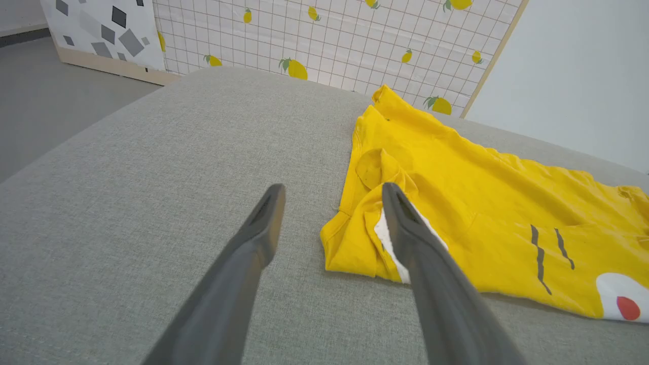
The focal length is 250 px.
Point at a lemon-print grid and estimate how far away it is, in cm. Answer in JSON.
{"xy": [350, 46], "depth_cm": 89.2}
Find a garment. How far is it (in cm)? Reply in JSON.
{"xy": [541, 229], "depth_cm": 25.2}
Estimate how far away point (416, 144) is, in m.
0.332
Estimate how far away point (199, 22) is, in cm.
91.3
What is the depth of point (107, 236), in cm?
18.7
